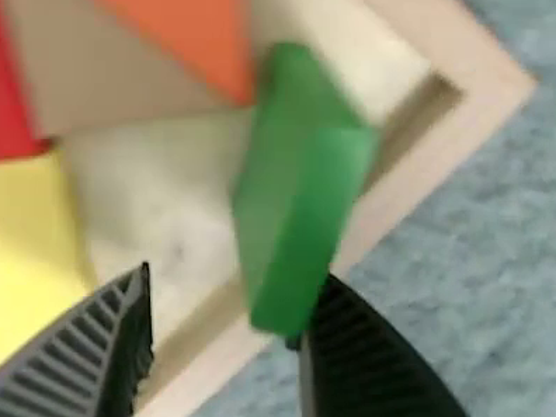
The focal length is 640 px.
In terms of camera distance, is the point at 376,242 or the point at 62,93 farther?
the point at 376,242

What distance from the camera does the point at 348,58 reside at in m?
0.099

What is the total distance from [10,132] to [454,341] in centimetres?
10.7

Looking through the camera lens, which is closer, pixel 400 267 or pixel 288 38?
pixel 288 38

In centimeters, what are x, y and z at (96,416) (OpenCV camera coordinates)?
(-2.4, 2.8, 8.5)

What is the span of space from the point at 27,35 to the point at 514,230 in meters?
0.097

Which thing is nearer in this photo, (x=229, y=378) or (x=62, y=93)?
(x=62, y=93)

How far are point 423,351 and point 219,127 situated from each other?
3.13 inches

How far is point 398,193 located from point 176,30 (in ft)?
0.168

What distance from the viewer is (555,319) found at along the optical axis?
15.2 centimetres

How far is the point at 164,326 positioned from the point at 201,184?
3.8cm

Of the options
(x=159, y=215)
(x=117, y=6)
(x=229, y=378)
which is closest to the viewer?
(x=117, y=6)

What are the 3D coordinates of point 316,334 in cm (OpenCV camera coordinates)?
(0.6, 2.0, 10.1)

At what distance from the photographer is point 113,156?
0.337ft

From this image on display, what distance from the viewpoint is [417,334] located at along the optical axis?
0.147m

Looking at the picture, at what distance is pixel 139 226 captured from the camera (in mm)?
113

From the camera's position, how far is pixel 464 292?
141 millimetres

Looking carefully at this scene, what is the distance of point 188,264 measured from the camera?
0.396ft

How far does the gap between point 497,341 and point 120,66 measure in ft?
0.359

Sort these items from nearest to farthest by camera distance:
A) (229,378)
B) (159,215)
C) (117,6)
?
(117,6), (159,215), (229,378)

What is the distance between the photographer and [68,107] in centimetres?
9.3

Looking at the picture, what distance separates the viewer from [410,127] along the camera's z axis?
0.110 metres

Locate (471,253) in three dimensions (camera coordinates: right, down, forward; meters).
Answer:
(0.038, 0.009, 0.133)
